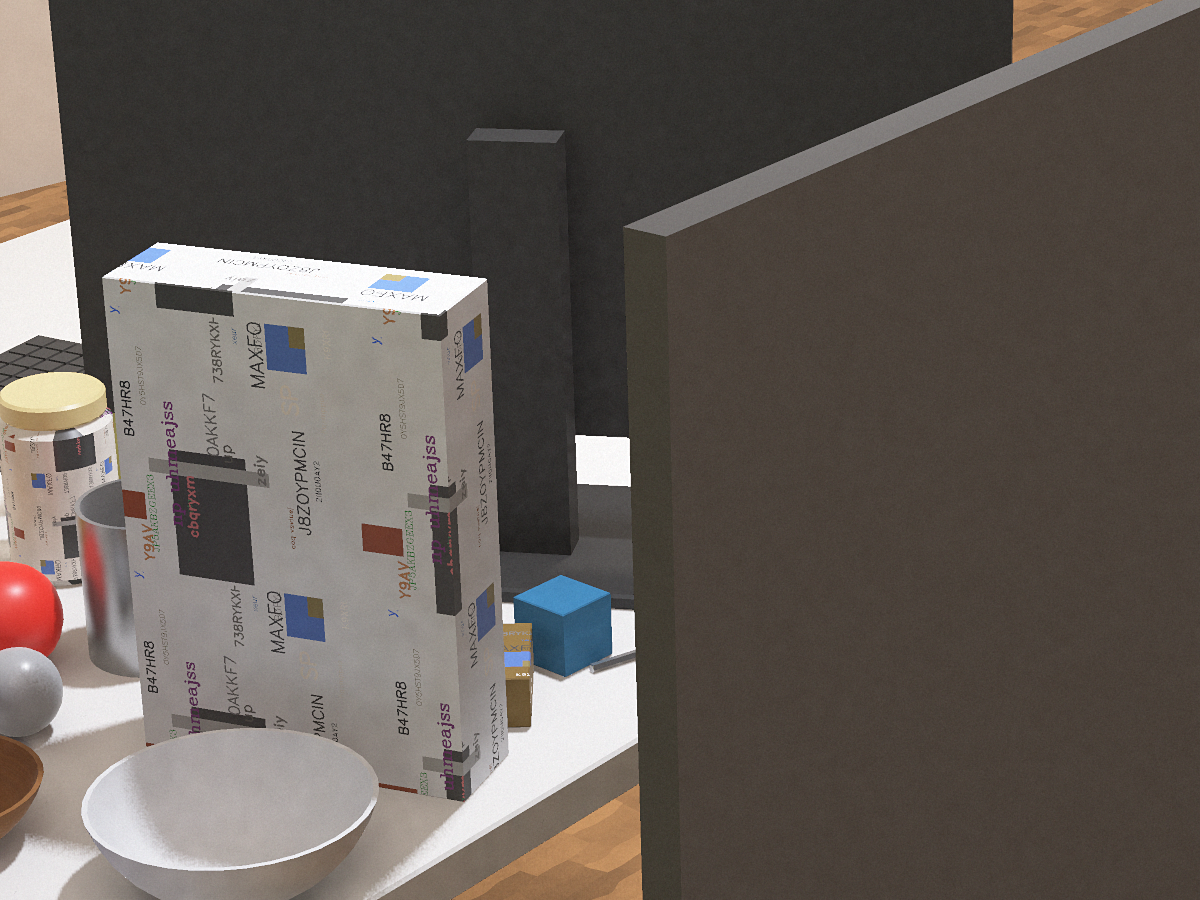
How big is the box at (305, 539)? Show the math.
Real size ≈ 26.4 cm
Endpoints: (293, 258), (315, 734)
Apparent size = √((315 - 293)² + (734 - 258)²) = 477 px
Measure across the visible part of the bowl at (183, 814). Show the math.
Real size ≈ 15.0 cm
Endpoints: (81, 814), (371, 814)
Apparent size = 371 - 81 = 290 px
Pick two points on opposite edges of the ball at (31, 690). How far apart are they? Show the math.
Real size ≈ 4.8 cm
Endpoints: (31, 649), (31, 734)
Apparent size = 734 - 649 = 85 px
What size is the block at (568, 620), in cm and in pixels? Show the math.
Real size ≈ 5.6 cm
Endpoints: (549, 580), (589, 664)
Apparent size = √((589 - 549)² + (664 - 580)²) = 93 px
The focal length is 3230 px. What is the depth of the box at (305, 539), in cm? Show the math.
Depth = focal length · real size / apparent size = 3230 · 26.4 / 477 = 178.8 cm
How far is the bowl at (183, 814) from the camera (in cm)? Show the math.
Depth = focal length · real size / apparent size = 3230 · 15.0 / 290 = 167.1 cm
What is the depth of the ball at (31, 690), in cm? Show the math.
Depth = focal length · real size / apparent size = 3230 · 4.8 / 85 = 182.4 cm
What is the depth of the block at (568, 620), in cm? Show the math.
Depth = focal length · real size / apparent size = 3230 · 5.6 / 93 = 194.5 cm
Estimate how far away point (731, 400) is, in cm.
122.9
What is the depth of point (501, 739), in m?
1.795
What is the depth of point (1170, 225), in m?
1.470
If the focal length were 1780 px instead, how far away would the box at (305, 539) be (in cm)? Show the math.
Depth = focal length · real size / apparent size = 1780 · 26.4 / 477 = 98.5 cm
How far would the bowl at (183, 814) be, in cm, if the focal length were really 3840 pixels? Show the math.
Depth = focal length · real size / apparent size = 3840 · 15.0 / 290 = 198.6 cm
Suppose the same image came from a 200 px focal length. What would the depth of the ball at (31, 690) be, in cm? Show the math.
Depth = focal length · real size / apparent size = 200 · 4.8 / 85 = 11.3 cm
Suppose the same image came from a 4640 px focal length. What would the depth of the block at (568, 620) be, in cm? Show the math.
Depth = focal length · real size / apparent size = 4640 · 5.6 / 93 = 279.4 cm
